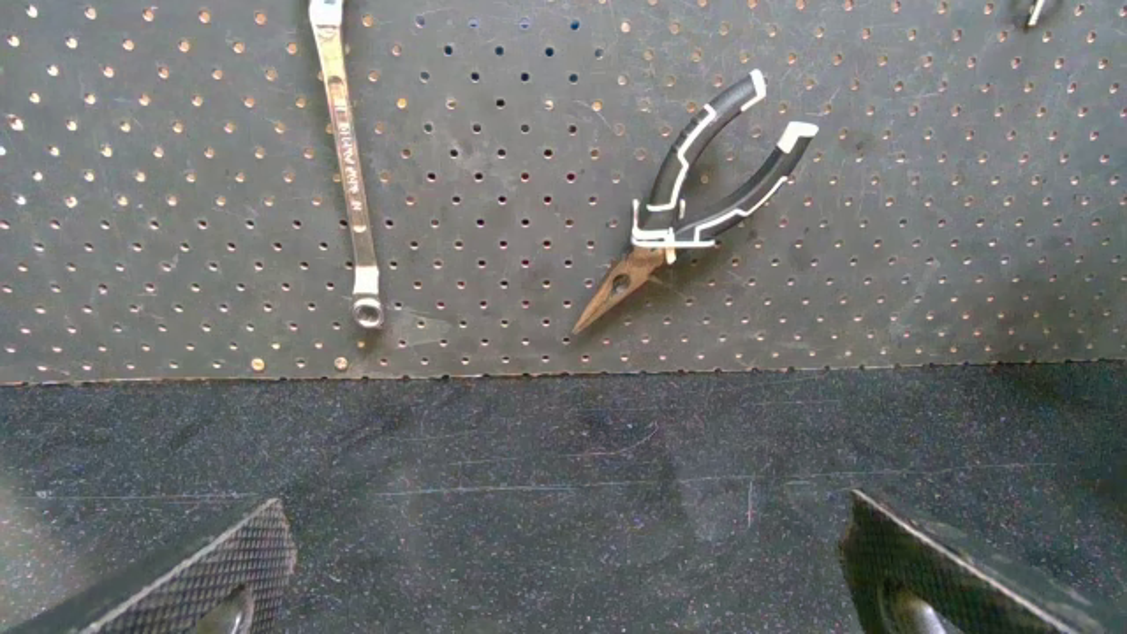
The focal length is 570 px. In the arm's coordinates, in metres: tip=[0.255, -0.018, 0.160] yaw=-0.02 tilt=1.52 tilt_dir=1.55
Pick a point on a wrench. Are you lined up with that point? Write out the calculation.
Wrench: pixel (349, 161)
Spot straight below the gripper: below the picture
Gap right in the picture ≈ -0.121 m
Gap up in the picture ≈ 0.225 m
Picture right, in the arm's axes = (cos(yaw), sin(yaw)) = (cos(-0.02), sin(-0.02)) = (1.000, -0.020)
Picture up, in the arm's axes = (-sin(yaw), cos(yaw)) = (0.020, 1.000)
Move = gap right × picture right + gap up × picture up = -0.121 × (1.000, -0.020) + 0.225 × (0.020, 1.000) = (-0.116, 0.227) m
New position = tip + move = (0.255, -0.018) + (-0.116, 0.227) = (0.139, 0.209) m
Length of the move = √((-0.116)² + 0.227²) = 0.255 m
Lined up (within 0.02 m)? 0.255 ≥ 0.02, so no
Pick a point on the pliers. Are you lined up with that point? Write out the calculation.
Pliers: pixel (668, 182)
Spot straight below the gripper: below the picture
Gap right in the picture ≈ 0.046 m
Gap up in the picture ≈ 0.232 m
Picture right, in the arm's axes = (cos(yaw), sin(yaw)) = (cos(-0.02), sin(-0.02)) = (1.000, -0.020)
Picture up, in the arm's axes = (-sin(yaw), cos(yaw)) = (0.020, 1.000)
Move = gap right × picture right + gap up × picture up = 0.046 × (1.000, -0.020) + 0.232 × (0.020, 1.000) = (0.051, 0.231) m
New position = tip + move = (0.255, -0.018) + (0.051, 0.231) = (0.306, 0.213) m
Length of the move = √(0.051² + 0.231²) = 0.237 m
Lined up (within 0.02 m)? 0.237 ≥ 0.02, so no
